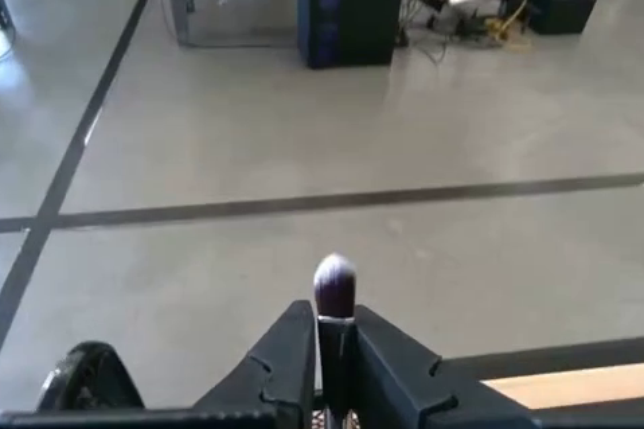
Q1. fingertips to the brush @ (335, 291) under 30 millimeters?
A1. Yes.

